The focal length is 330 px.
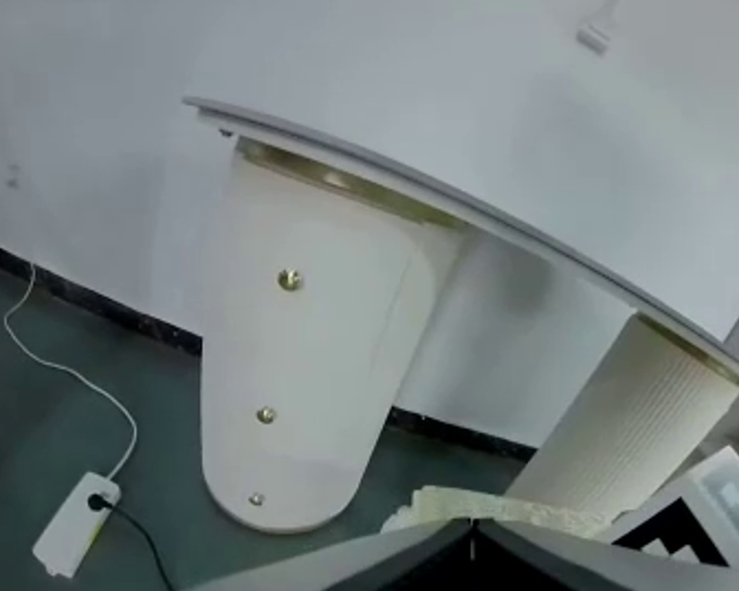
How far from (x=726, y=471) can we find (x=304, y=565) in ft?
0.57

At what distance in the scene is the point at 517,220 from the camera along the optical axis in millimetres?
347

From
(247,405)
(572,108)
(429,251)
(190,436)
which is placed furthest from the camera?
(190,436)

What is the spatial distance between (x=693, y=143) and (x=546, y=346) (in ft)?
2.60

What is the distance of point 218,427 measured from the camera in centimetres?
57.7

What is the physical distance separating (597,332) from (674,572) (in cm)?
106.6

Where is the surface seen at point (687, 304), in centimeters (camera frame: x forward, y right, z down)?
(78.9, 104.2, -1.6)

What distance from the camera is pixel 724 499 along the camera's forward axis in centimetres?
6.4

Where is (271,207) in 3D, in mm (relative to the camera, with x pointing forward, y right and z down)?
(422, -121, -108)

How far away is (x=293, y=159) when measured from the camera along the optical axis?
401 millimetres

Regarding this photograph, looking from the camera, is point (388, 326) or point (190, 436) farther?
point (190, 436)

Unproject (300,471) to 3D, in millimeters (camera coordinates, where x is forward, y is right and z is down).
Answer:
(577, -142, 318)

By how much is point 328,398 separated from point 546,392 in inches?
32.20

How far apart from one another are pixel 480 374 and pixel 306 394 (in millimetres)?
673

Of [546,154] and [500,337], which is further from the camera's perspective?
[500,337]

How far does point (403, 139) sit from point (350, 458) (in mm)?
764

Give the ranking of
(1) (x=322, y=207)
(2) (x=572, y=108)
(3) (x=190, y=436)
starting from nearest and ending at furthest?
(1) (x=322, y=207)
(2) (x=572, y=108)
(3) (x=190, y=436)

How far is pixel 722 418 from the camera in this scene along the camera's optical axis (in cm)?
88.4

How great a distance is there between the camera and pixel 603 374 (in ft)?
1.85

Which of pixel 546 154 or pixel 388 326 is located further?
pixel 546 154

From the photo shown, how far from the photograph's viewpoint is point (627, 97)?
0.68 metres

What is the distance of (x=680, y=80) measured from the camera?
2.035 feet

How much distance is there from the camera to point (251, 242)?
0.44m
